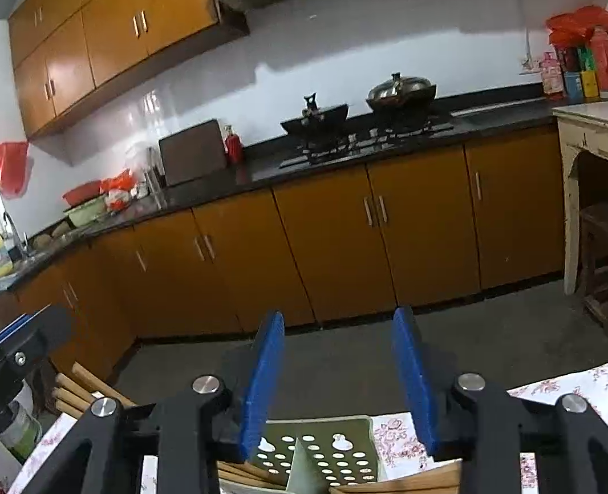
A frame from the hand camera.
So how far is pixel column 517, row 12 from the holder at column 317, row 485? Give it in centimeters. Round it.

209 centimeters

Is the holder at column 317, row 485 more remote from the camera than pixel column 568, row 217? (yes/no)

no

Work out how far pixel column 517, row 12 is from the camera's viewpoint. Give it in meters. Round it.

1.29 meters

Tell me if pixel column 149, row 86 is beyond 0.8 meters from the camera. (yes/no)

yes

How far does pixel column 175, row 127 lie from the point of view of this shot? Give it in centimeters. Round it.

194 centimeters

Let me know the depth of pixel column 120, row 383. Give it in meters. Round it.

1.66 meters

